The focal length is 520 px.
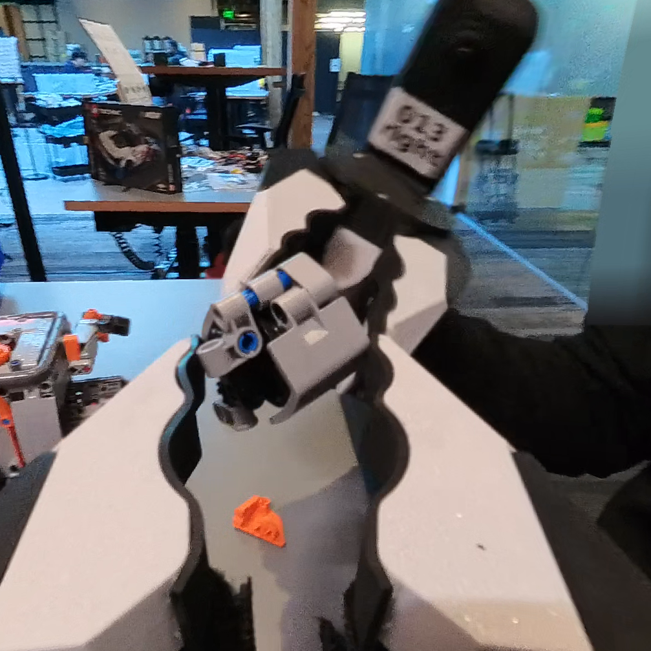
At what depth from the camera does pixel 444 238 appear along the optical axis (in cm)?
25.2

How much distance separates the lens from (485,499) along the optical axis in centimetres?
8.1

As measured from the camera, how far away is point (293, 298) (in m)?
0.126

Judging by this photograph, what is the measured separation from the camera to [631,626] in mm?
63

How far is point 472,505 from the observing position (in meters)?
0.080

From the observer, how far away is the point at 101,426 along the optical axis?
93 millimetres

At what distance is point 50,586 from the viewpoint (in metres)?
0.062

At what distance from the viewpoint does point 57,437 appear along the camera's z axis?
11.54 inches

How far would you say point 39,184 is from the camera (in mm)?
4699
